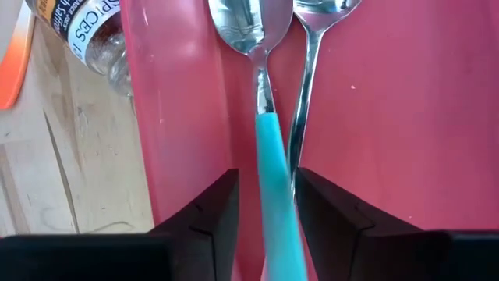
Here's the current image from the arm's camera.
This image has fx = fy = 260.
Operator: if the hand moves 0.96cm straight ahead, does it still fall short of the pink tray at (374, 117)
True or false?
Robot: true
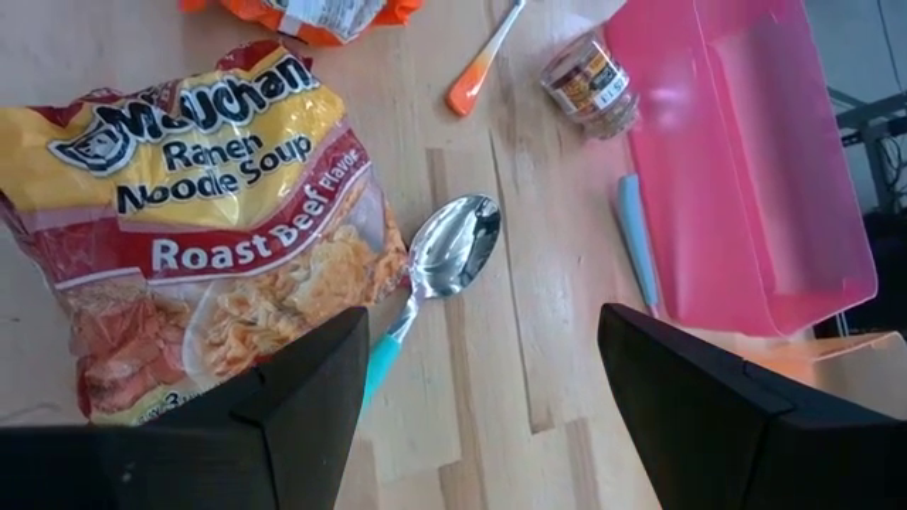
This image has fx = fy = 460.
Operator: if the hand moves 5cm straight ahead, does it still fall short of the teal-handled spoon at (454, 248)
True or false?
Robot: true
